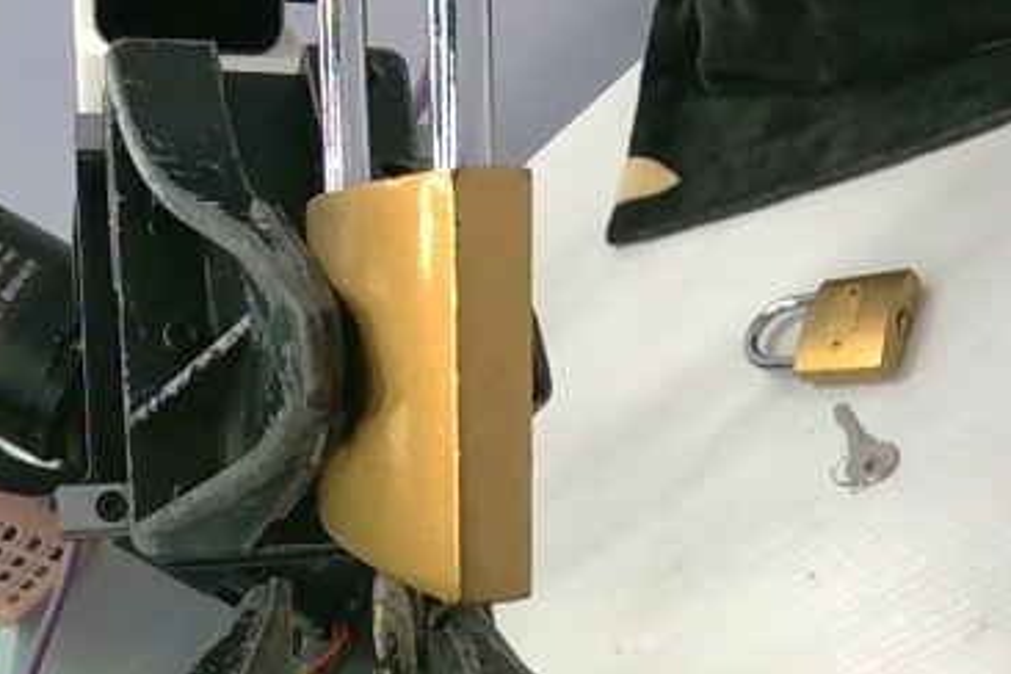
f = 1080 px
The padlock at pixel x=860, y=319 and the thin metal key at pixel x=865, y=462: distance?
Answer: That's roughly 2.4 inches.
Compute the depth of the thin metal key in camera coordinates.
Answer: 16.6 inches, roughly.
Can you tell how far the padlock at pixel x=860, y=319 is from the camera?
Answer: Around 17.3 inches.
